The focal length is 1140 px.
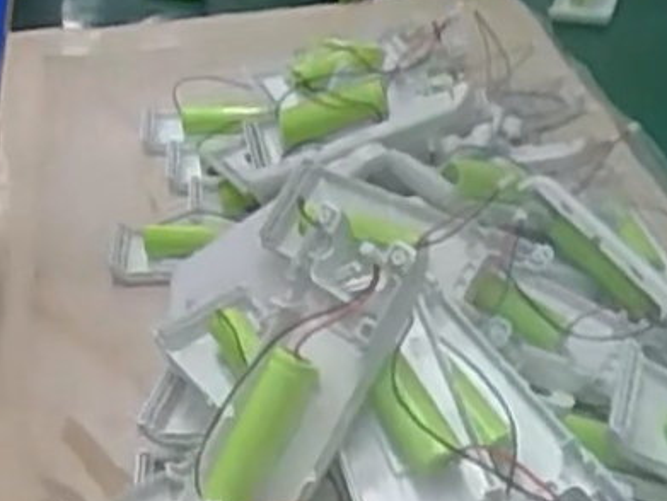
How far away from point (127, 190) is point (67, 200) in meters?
0.033

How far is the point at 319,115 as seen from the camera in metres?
0.520

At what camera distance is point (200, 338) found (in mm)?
410

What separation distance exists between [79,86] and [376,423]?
0.446 metres

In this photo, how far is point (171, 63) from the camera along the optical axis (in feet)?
2.283

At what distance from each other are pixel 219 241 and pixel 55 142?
0.576 feet

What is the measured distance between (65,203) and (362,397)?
329 millimetres

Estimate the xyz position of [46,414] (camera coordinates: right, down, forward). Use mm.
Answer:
(-117, 68, 462)

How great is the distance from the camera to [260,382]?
32.2cm

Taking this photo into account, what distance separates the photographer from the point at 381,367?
12.52 inches

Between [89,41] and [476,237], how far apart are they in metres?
0.424

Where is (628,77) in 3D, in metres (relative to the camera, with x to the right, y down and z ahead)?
(0.242, -0.142, 0.960)

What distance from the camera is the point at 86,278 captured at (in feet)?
1.764

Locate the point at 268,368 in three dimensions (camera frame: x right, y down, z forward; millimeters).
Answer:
(-18, 33, 320)

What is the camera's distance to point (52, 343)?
0.507 meters

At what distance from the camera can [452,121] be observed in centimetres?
47.9

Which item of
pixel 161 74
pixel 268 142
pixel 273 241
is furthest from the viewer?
pixel 161 74

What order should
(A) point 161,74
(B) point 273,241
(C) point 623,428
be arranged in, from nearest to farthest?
(C) point 623,428 → (B) point 273,241 → (A) point 161,74

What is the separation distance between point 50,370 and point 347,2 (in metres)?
0.389

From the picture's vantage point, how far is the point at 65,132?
663 mm

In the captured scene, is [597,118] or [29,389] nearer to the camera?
[29,389]

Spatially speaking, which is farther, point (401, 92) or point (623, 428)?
point (401, 92)

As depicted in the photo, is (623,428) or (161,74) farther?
(161,74)
